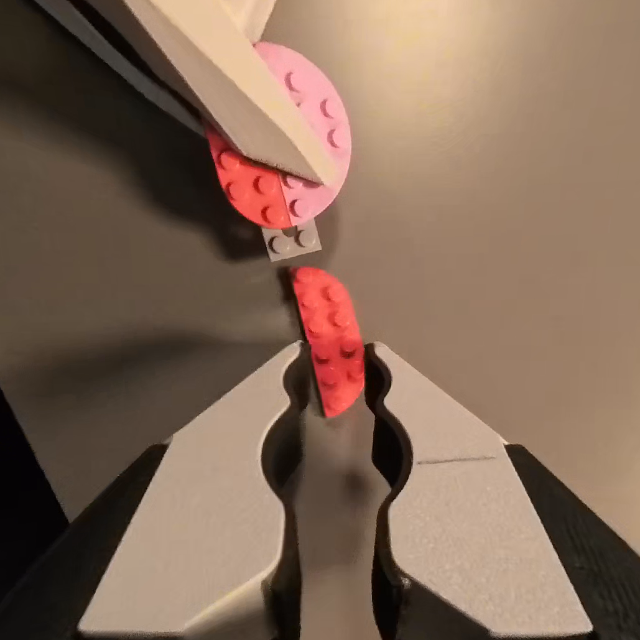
**Question:** Work out which of point (x=477, y=557) and the counter at pixel (x=583, y=249) is closer to the camera.
**Answer:** Looks like point (x=477, y=557).

**Question:** Let me know the depth of the small grey two-stud plate at pixel (x=292, y=244). In cm, please.
**Answer:** Approximately 15.3 centimetres.

**Question:** Checking: how far is the red half-round studded plate at pixel (x=329, y=346) from my camera right now? In cm, please.
**Answer:** Roughly 15.3 centimetres.

**Question:** What depth does the camera see point (x=151, y=85) at? In cm, please.
**Answer:** Looks like 15.8 centimetres.

**Question:** what's the real distance the small grey two-stud plate at pixel (x=292, y=244) to the counter at pixel (x=583, y=249)
In cm, please.
**Answer:** Around 9.2 centimetres, point to point.

**Question:** From where this photo was taken, how far away is point (x=278, y=613)? In cm, please.
**Answer:** About 6.8 centimetres.

**Question:** between point (x=378, y=290) and point (x=219, y=42) which is further from camera
**Answer:** Point (x=378, y=290) lies farther out.

